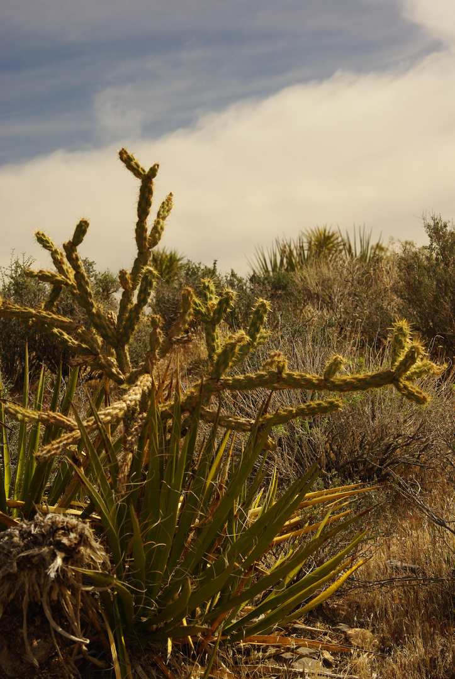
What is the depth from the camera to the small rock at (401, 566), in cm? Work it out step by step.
Edge pixels: (386, 562), (421, 570)
True span across the line of sight ≈ 24.3 cm
Span in the image = √((421 − 386)² + (570 − 562)²) = 36 px
Focal length ≈ 500 px
Distance = focal length × true span / span in the image = 500 × 24.3 / 36 = 337.5 cm
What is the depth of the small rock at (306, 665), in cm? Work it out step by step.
Edge pixels: (292, 663), (321, 667)
True span across the line of sight ≈ 14.2 cm
Span in the image = √((321 − 292)² + (667 − 663)²) = 29 px
Distance = focal length × true span / span in the image = 500 × 14.2 / 29 = 244.8 cm
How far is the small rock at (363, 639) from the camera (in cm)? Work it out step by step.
Edge pixels: (347, 631), (375, 642)
True span across the line of sight ≈ 16.1 cm
Span in the image = √((375 − 347)² + (642 − 631)²) = 30 px
Distance = focal length × true span / span in the image = 500 × 16.1 / 30 = 268.3 cm
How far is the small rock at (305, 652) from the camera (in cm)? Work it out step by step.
Edge pixels: (295, 649), (319, 654)
True span across the line of sight ≈ 12.1 cm
Span in the image = √((319 − 295)² + (654 − 649)²) = 25 px
Distance = focal length × true span / span in the image = 500 × 12.1 / 25 = 242.0 cm
